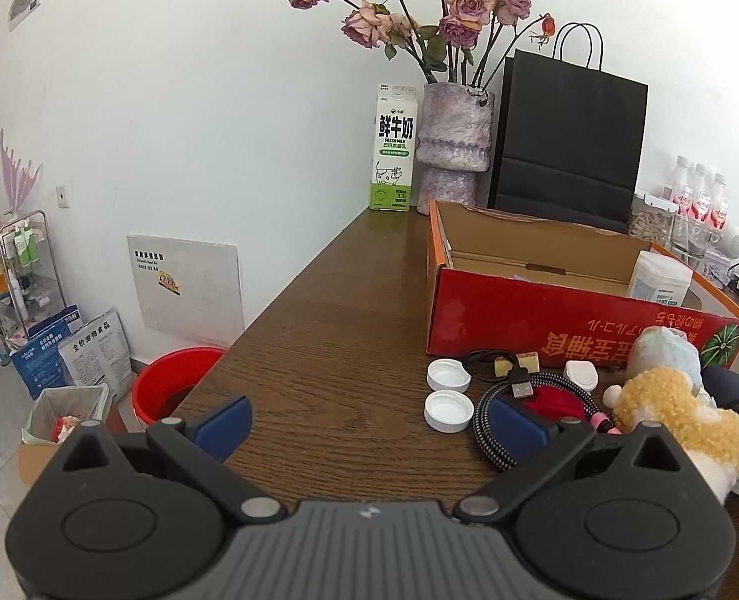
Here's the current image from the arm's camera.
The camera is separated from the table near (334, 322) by 313 mm.
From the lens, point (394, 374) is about 254 mm away.
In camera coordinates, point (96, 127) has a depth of 828 mm.
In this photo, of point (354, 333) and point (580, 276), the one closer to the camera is point (354, 333).
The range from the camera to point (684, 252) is 502 mm.
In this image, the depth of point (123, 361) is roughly 1153 mm.
